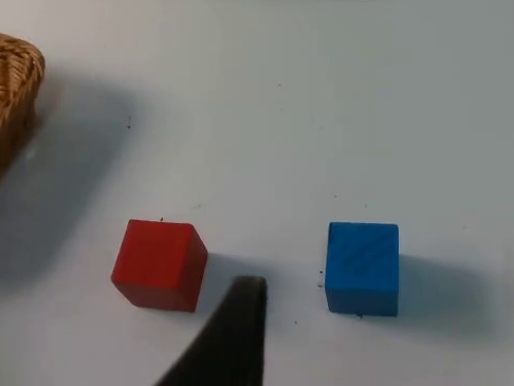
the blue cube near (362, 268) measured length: 7.0 cm.
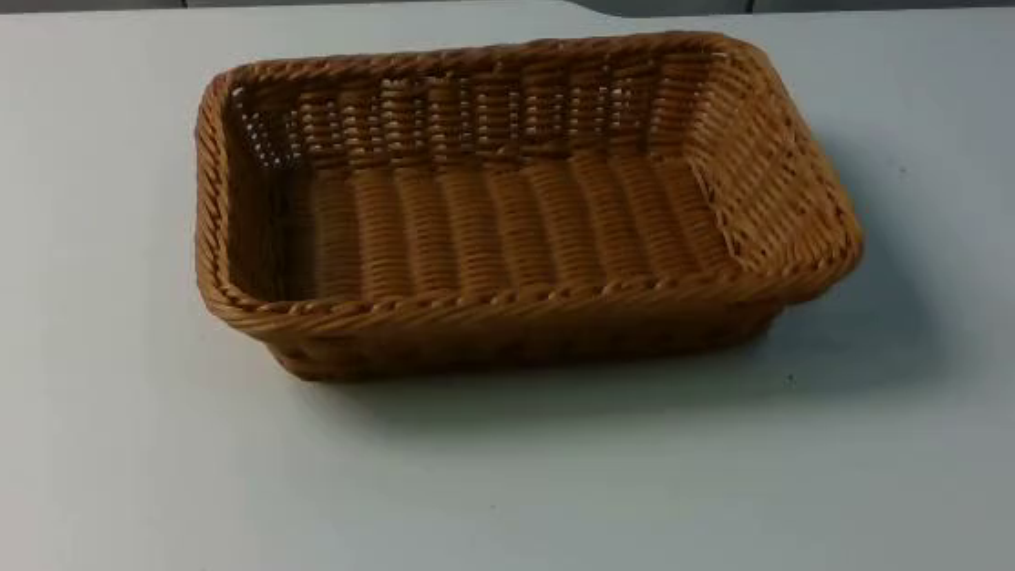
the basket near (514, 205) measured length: 29.7 cm.
